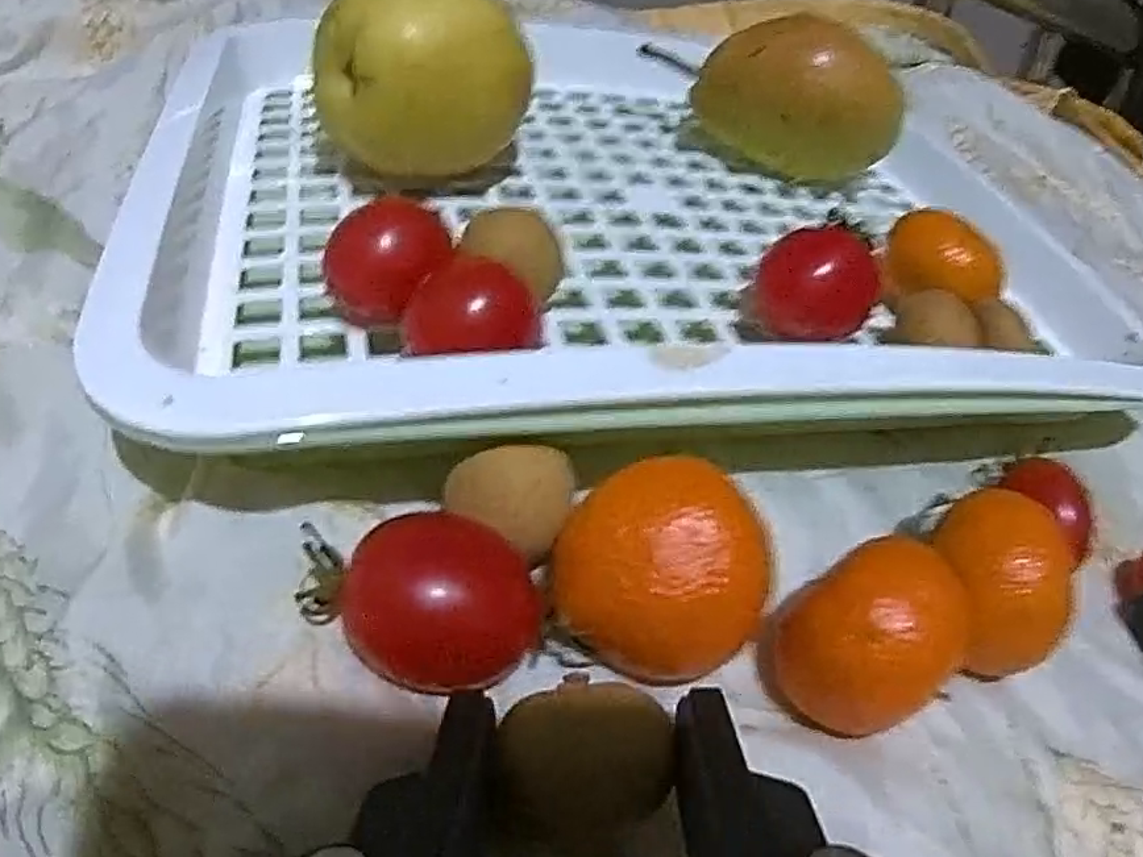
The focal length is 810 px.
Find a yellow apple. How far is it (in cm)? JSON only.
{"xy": [422, 58], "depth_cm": 19.2}
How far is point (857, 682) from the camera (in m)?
0.130
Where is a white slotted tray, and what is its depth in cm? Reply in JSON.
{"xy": [210, 337], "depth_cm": 17.3}
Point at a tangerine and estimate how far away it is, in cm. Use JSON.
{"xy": [663, 557], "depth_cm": 13.0}
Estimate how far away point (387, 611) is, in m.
0.122
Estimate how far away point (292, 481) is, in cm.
15.6
